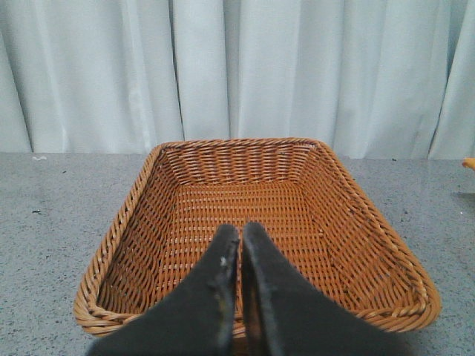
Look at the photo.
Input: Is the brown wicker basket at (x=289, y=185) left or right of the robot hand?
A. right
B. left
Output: A
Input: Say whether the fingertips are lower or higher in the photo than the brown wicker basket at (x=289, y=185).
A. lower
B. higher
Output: A
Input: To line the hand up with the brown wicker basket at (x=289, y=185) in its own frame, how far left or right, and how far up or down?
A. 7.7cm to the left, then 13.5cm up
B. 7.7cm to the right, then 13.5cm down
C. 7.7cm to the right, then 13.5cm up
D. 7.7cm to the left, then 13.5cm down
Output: B
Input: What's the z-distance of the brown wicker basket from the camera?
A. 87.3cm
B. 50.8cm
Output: B
